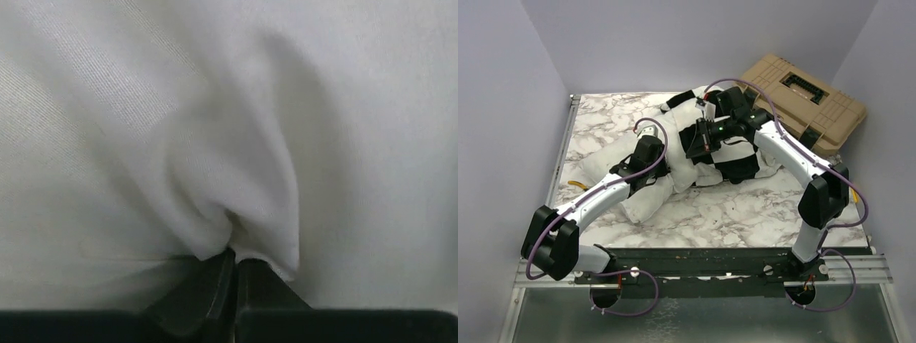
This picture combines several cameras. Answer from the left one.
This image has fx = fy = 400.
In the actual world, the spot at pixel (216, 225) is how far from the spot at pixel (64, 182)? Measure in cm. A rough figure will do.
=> 5 cm
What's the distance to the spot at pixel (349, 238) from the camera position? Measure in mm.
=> 141 mm
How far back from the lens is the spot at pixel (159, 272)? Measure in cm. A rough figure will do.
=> 13 cm
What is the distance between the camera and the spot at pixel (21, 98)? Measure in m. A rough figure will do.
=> 0.10 m
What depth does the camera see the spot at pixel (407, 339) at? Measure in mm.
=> 30 mm
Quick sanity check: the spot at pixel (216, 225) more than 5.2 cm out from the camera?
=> Yes
